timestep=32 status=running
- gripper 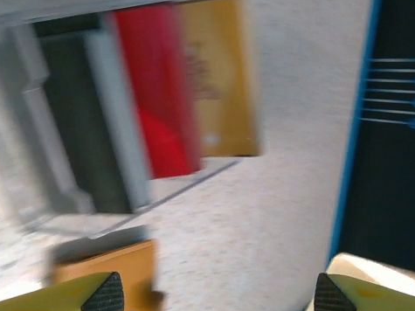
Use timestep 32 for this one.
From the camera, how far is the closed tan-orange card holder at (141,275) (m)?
0.238
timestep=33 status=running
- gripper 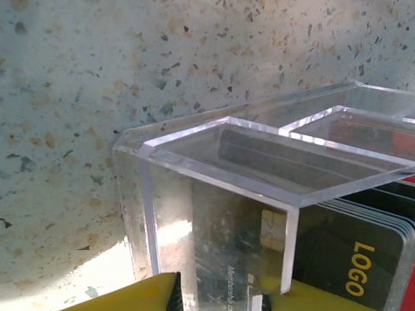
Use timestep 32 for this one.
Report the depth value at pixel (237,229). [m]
0.353
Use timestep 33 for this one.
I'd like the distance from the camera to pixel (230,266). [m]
0.081
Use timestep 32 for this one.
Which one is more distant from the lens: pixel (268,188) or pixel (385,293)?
pixel (268,188)
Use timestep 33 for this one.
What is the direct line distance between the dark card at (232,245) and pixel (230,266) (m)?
0.006
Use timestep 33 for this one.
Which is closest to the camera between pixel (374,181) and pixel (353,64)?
pixel (374,181)
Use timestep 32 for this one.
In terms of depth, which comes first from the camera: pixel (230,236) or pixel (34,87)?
pixel (34,87)
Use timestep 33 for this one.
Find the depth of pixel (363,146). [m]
0.087
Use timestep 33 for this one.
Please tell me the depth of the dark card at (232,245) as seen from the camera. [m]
0.078
